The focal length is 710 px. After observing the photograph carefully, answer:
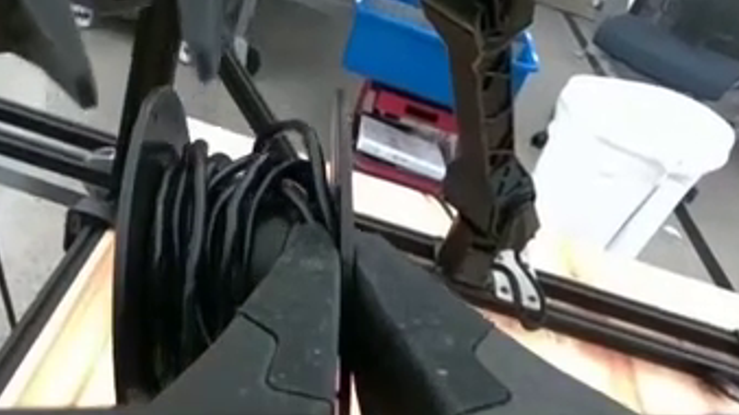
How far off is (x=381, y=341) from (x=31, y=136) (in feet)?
2.420

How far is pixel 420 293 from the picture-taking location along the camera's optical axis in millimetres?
85

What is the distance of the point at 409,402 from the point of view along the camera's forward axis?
0.245 feet

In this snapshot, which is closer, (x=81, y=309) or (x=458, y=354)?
(x=458, y=354)

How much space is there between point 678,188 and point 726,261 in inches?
39.16

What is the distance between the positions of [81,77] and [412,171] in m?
2.123

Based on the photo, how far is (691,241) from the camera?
280.1cm

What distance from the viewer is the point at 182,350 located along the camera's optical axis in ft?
0.366

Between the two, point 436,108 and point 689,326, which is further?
point 436,108

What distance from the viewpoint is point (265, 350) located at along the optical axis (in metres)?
0.068

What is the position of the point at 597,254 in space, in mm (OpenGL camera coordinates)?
(277, -55, -925)

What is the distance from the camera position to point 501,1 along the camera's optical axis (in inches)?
19.97

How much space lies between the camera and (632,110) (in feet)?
6.199

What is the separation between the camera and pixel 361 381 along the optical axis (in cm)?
9.4

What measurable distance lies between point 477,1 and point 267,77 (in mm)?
2255

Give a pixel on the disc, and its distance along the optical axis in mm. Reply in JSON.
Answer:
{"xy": [138, 250], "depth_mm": 110}

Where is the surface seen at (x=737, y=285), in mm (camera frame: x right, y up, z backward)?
(1248, -256, -2637)

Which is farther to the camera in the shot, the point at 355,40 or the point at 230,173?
the point at 355,40
